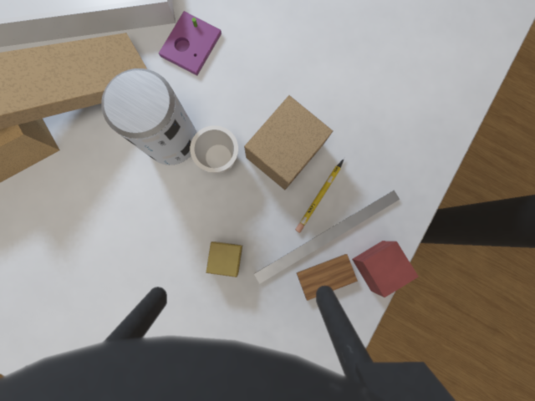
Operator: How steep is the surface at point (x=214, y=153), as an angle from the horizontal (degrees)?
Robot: 0
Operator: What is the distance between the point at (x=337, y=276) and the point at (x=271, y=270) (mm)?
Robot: 79
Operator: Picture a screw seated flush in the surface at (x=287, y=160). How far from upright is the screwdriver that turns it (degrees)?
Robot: 0
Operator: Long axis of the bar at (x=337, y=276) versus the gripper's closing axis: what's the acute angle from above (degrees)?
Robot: 20
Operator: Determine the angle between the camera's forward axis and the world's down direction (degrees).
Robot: 6
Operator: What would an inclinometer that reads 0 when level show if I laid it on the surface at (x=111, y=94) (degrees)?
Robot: 0
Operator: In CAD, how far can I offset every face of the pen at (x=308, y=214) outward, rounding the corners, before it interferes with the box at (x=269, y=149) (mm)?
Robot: 29
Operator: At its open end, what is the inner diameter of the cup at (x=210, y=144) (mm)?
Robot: 44
